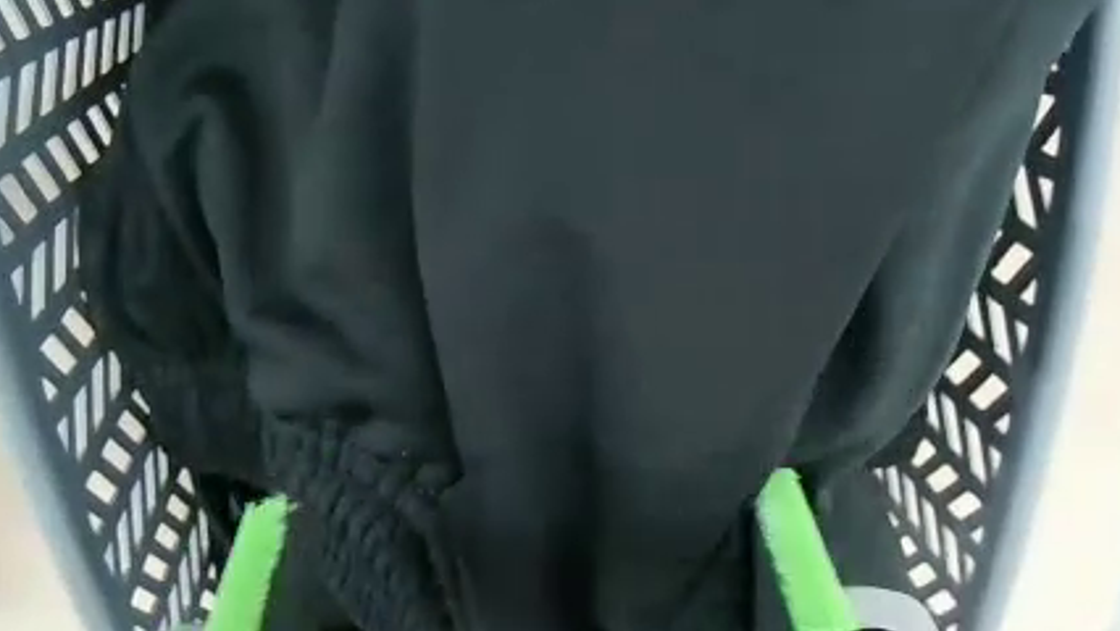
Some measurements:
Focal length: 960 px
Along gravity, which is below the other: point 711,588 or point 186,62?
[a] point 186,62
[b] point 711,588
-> a
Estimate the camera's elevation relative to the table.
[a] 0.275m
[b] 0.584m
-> a
